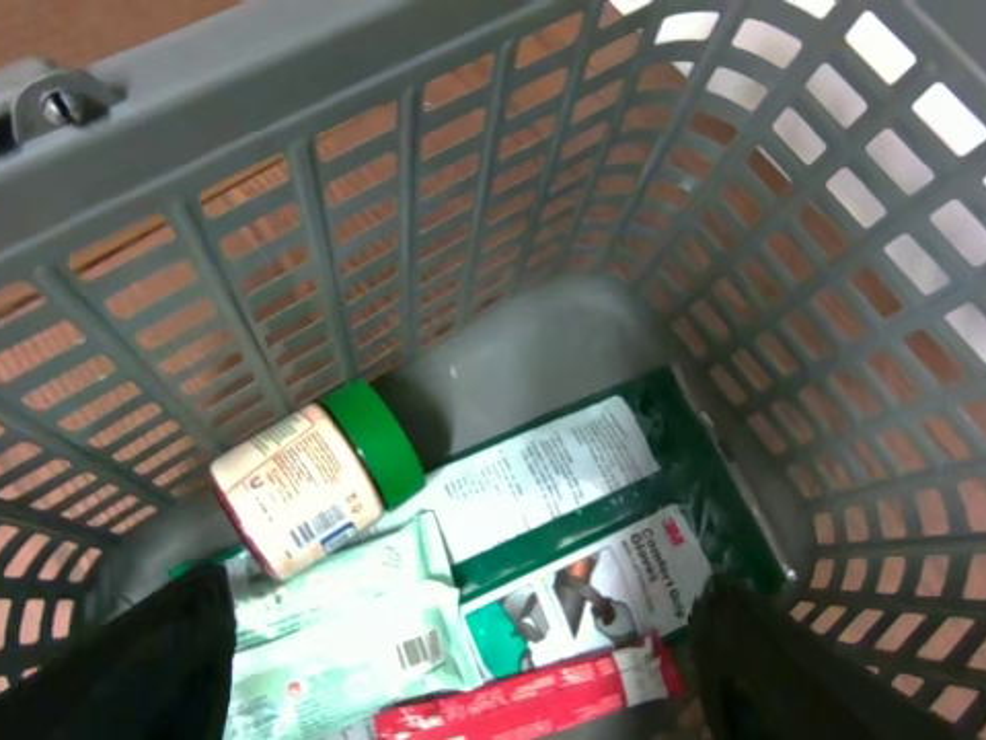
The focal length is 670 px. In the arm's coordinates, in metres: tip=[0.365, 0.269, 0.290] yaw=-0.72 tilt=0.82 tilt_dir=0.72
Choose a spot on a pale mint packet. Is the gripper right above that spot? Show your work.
Pale mint packet: pixel (352, 636)
Going straight down, the gripper lands at: (392, 613)
Error right in the picture ≈ -0.019 m
Error up in the picture ≈ -0.010 m
Picture right, in the arm's axes = (cos(yaw), sin(yaw)) = (cos(-0.72), sin(-0.72)) = (0.752, -0.659)
Picture up, in the arm's axes = (-sin(yaw), cos(yaw)) = (0.659, 0.752)
Move = error right · picture right + error up · picture up = -0.019 · (0.752, -0.659) + (-0.010) · (0.659, 0.752) = (-0.021, 0.005) m
New position = tip + move = (0.365, 0.269) + (-0.021, 0.005) = (0.344, 0.274) m
Length of the move = √((-0.021)² + 0.005²) = 0.022 m
Lined up (within 0.02 m)? 0.022 ≥ 0.02, so no
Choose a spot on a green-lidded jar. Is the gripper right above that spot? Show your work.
Green-lidded jar: pixel (311, 479)
Going straight down, the gripper lands at: (392, 613)
Error right in the picture ≈ -0.040 m
Error up in the picture ≈ 0.055 m
Picture right, in the arm's axes = (cos(yaw), sin(yaw)) = (cos(-0.72), sin(-0.72)) = (0.752, -0.659)
Picture up, in the arm's axes = (-sin(yaw), cos(yaw)) = (0.659, 0.752)
Move = error right · picture right + error up · picture up = -0.040 · (0.752, -0.659) + 0.055 · (0.659, 0.752) = (0.006, 0.068) m
New position = tip + move = (0.365, 0.269) + (0.006, 0.068) = (0.371, 0.337) m
Length of the move = √(0.006² + 0.068²) = 0.068 m
Lined up (within 0.02 m)? 0.068 ≥ 0.02, so no
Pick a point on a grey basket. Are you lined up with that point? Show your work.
Grey basket: pixel (366, 171)
Going straight down, the gripper lands at: (392, 613)
Error right in the picture ≈ -0.022 m
Error up in the picture ≈ 0.131 m
Picture right, in the arm's axes = (cos(yaw), sin(yaw)) = (cos(-0.72), sin(-0.72)) = (0.752, -0.659)
Picture up, in the arm's axes = (-sin(yaw), cos(yaw)) = (0.659, 0.752)
Move = error right · picture right + error up · picture up = -0.022 · (0.752, -0.659) + 0.131 · (0.659, 0.752) = (0.070, 0.113) m
New position = tip + move = (0.365, 0.269) + (0.070, 0.113) = (0.435, 0.382) m
Length of the move = √(0.070² + 0.113²) = 0.133 m
Lined up (within 0.02 m)? 0.133 ≥ 0.02, so no
